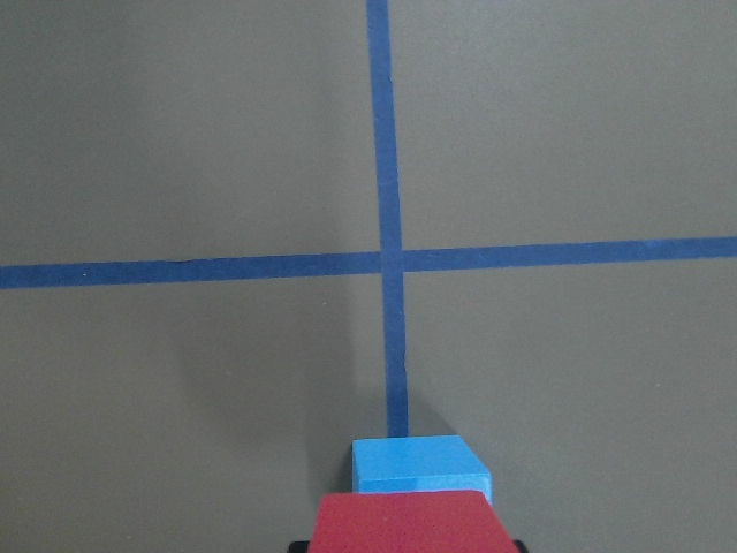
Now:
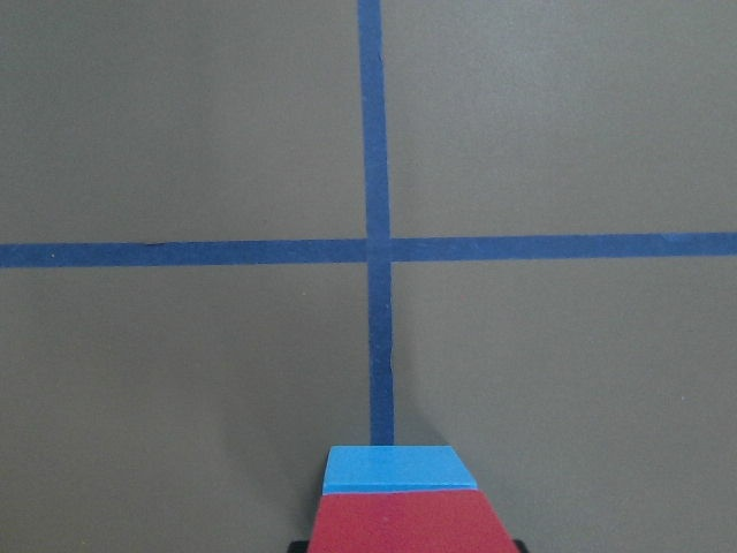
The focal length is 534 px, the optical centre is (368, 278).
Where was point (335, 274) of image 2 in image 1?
[352, 285]
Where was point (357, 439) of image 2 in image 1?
[376, 433]
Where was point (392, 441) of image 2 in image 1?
[407, 434]
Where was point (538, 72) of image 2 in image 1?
[533, 93]
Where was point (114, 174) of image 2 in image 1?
[140, 195]
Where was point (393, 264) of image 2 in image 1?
[405, 274]
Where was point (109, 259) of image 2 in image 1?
[140, 277]
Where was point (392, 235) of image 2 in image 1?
[403, 247]
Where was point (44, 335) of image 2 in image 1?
[81, 350]
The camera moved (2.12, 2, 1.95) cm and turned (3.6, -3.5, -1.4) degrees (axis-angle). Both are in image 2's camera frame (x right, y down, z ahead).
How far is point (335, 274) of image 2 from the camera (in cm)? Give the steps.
Same point in image 1: (352, 285)
Lens distortion: small
With the camera's turn undone = (352, 285) rotated by (-3.6, 3.5, 1.4) degrees = (384, 319)
Disparity in x = 384 − 335 = 49 px
Pixels from centre = 384 − 368 = 16 px
Depth = (focal length × move right − pixels from centre × move ahead) / disparity = (534 × 2.12 − 16 × 1.95) / 49 = (1132.08 − 31.2) / 49 = 1100.88 / 49 = 22.5 cm
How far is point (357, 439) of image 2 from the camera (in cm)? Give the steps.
Same point in image 1: (376, 433)
Lens distortion: small
With the camera's turn undone = (376, 433) rotated by (-3.6, 3.5, 1.4) degrees = (405, 471)
Disparity in x = 405 − 357 = 48 px
Pixels from centre = 405 − 368 = 37 px
Depth = (focal length × move right − pixels from centre × move ahead) / disparity = (534 × 2.12 − 37 × 1.95) / 48 = (1132.08 − 72.15) / 48 = 1059.93 / 48 = 22.1 cm
